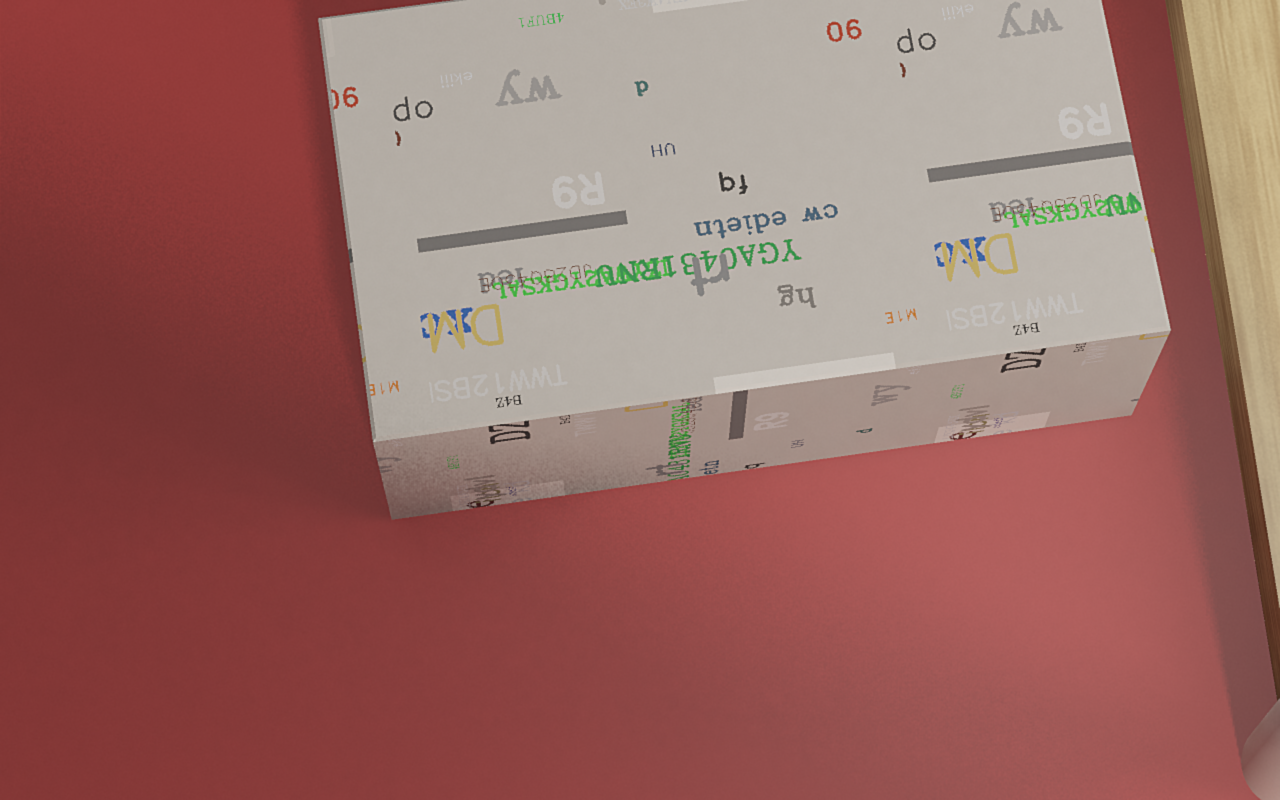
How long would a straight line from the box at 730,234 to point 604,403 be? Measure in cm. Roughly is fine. 5
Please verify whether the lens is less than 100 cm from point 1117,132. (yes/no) Yes
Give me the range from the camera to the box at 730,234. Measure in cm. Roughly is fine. 71
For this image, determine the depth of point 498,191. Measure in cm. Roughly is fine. 71
